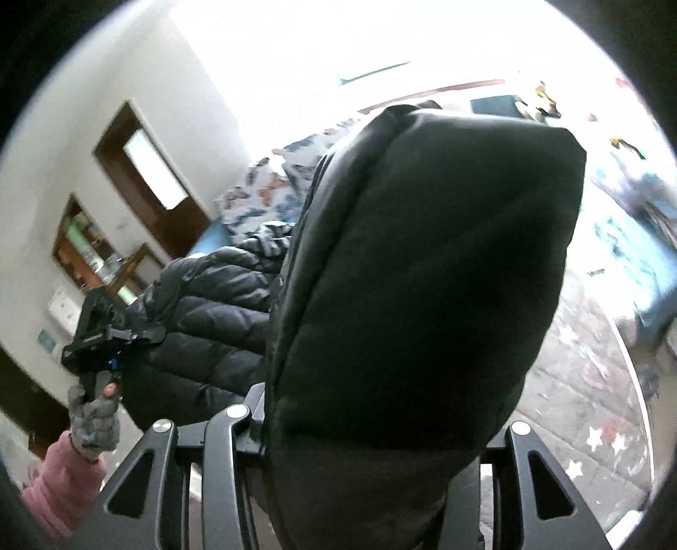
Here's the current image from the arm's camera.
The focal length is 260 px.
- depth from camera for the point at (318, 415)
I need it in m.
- About 0.063m.
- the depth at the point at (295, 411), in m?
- Maybe 0.066m.
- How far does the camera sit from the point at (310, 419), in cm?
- Close to 6.4cm.
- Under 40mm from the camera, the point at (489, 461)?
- no
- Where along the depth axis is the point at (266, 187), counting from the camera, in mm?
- Somewhere near 1550mm.
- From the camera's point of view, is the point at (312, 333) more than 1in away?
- yes
